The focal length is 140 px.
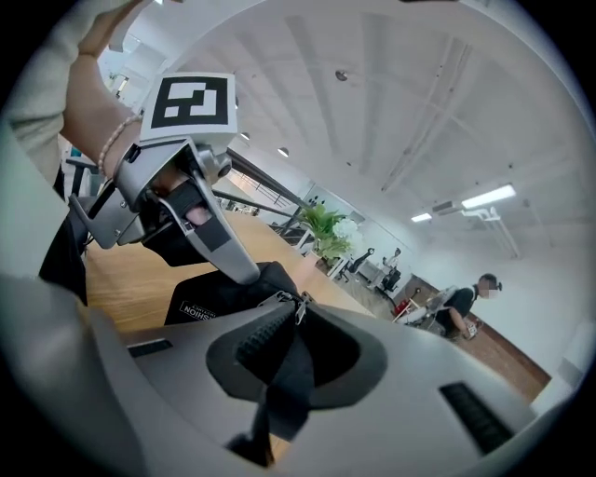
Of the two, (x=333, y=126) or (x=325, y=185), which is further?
(x=325, y=185)

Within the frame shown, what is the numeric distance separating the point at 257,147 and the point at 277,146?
0.960 metres

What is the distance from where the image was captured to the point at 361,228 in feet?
17.803

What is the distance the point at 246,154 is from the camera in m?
5.949

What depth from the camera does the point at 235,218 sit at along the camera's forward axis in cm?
63.4

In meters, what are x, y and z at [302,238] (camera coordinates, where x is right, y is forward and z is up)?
(0.038, 2.129, -0.053)

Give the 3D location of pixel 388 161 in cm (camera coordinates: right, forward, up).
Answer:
(261.8, 344.9, 217.3)

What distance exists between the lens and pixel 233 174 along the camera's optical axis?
5.802 meters

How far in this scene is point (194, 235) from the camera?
83mm

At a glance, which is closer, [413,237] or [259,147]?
[413,237]

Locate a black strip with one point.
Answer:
[288, 383]

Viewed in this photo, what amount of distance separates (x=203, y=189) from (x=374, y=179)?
6.131m

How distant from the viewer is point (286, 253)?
656 millimetres

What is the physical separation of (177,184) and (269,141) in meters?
7.235

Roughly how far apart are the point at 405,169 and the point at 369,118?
1.580 metres

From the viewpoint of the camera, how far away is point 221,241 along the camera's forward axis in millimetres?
95

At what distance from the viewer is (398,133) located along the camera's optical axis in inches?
91.95

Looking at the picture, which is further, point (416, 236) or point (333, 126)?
point (416, 236)
